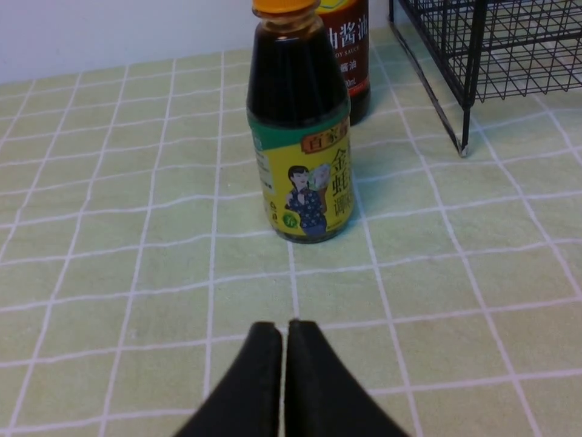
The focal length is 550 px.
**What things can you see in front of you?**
I can see a dark bottle with a yellow and green label, another dark container with a red label behind it, and part of a black wire mesh object on a tiled surface.

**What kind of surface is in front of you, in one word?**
Tiles

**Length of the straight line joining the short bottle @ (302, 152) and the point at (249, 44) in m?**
roughly 0.302 m

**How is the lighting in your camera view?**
Somewhat dim but clear

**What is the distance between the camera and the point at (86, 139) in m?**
roughly 0.464 m

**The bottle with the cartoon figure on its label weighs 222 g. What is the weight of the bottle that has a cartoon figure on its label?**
222 g

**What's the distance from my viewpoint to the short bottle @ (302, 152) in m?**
roughly 0.295 m

